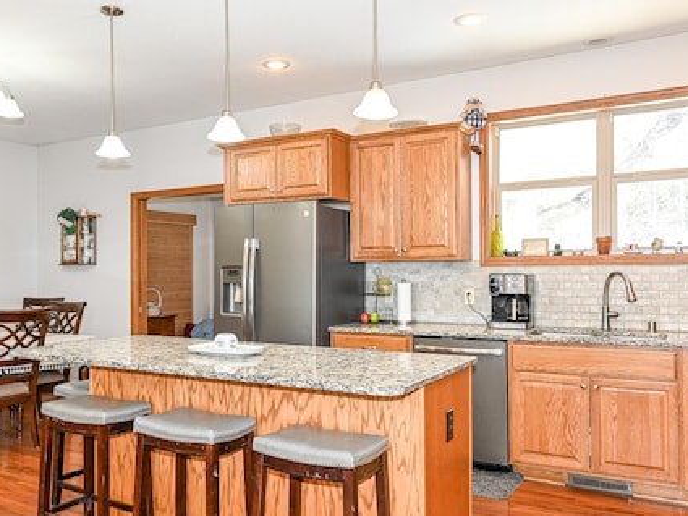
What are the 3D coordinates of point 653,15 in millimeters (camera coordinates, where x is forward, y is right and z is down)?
(3788, 1674, -1320)

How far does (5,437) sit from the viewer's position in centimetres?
476

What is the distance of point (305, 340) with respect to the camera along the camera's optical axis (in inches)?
174

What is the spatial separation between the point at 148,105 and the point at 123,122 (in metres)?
0.66

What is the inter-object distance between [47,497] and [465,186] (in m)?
3.08

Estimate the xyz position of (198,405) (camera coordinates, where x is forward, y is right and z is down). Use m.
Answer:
(2.82, -0.63, 0.63)

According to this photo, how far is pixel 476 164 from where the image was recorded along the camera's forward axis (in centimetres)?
462

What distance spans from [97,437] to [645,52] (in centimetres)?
377

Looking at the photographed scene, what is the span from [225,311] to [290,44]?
1.90m

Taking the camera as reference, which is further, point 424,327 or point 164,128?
point 164,128

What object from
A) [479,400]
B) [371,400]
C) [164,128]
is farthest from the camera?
[164,128]

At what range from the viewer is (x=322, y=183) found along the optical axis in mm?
4560

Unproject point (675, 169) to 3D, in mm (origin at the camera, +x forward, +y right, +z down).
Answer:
(4168, 1979, -531)

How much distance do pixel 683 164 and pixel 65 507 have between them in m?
3.88

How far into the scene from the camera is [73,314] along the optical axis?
216 inches

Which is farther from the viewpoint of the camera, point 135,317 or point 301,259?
point 135,317

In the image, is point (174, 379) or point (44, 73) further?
point (44, 73)

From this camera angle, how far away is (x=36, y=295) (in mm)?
6932

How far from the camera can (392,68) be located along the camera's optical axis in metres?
4.59

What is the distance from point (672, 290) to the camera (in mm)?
4091

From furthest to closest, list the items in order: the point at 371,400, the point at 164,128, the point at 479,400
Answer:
1. the point at 164,128
2. the point at 479,400
3. the point at 371,400

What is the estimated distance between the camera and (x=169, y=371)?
2.45 metres

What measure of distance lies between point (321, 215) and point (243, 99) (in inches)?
56.4
